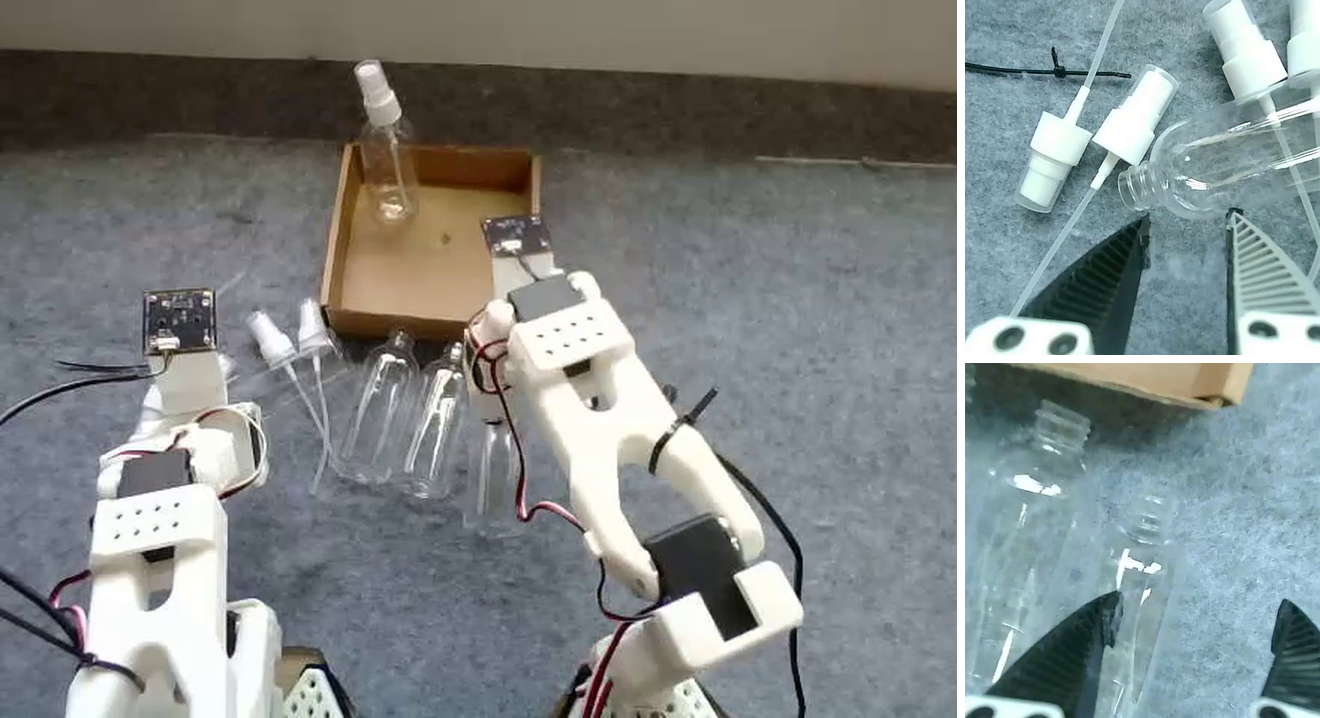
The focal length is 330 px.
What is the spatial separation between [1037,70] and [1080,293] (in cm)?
11.7

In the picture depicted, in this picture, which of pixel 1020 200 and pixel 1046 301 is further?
pixel 1020 200

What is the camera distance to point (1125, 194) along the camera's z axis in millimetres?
157

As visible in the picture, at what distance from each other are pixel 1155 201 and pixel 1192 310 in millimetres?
52

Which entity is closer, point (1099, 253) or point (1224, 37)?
point (1099, 253)

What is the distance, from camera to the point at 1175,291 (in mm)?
152

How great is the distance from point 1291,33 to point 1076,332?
14.2 cm

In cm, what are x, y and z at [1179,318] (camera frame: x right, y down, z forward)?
(1.7, 6.4, 15.1)

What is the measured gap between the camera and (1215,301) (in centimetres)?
14.9

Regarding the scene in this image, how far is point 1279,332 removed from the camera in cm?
7.3

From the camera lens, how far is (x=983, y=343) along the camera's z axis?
0.07m

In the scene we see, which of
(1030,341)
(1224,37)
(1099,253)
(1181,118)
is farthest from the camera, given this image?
(1181,118)

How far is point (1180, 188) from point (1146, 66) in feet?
0.20

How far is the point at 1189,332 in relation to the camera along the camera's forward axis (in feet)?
0.49

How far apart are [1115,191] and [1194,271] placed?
0.05m

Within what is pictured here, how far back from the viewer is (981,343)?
7.0 centimetres

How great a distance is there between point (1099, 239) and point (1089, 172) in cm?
3.2

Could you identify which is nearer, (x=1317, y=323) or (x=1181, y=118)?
(x=1317, y=323)

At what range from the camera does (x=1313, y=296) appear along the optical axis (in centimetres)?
8.4

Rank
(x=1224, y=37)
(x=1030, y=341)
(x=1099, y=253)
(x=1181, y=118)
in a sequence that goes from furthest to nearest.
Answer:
(x=1181, y=118) → (x=1224, y=37) → (x=1099, y=253) → (x=1030, y=341)

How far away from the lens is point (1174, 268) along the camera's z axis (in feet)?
0.50

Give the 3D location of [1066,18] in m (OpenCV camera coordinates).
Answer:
(-0.038, -0.078, 0.167)

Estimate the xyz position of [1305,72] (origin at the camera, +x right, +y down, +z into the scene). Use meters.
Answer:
(0.066, -0.042, 0.133)
